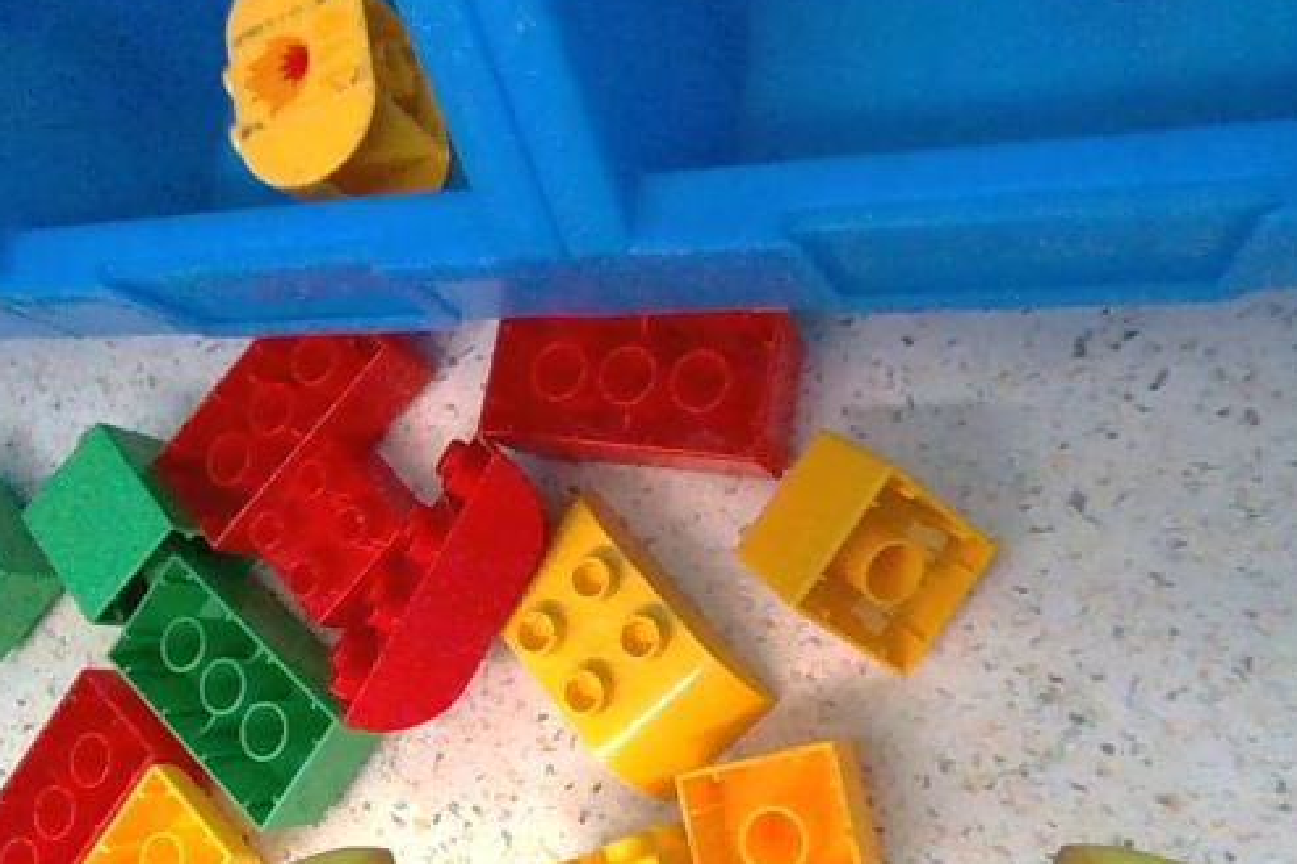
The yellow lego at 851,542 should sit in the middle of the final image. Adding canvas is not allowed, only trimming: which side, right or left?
Left.
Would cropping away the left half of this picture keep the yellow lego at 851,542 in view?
Yes.
